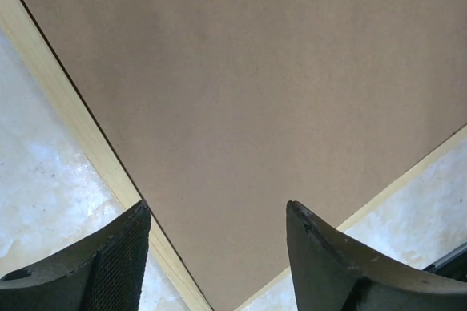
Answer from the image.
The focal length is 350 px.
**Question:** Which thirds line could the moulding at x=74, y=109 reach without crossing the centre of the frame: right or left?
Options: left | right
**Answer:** left

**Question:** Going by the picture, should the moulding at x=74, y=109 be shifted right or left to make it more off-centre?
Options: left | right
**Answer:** left

